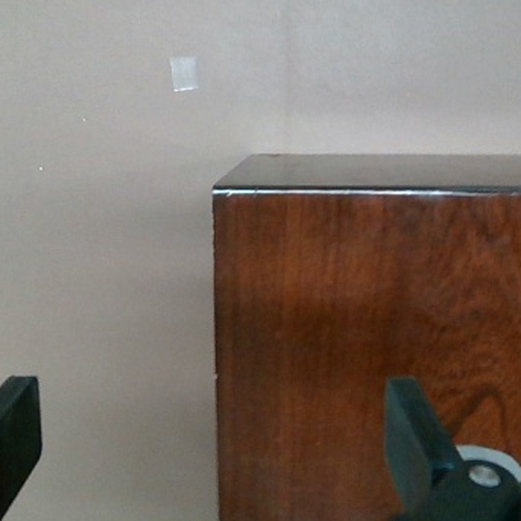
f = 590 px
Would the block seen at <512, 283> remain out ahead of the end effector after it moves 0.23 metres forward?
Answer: No
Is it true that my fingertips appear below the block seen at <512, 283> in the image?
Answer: Yes
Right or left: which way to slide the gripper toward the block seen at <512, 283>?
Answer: Right
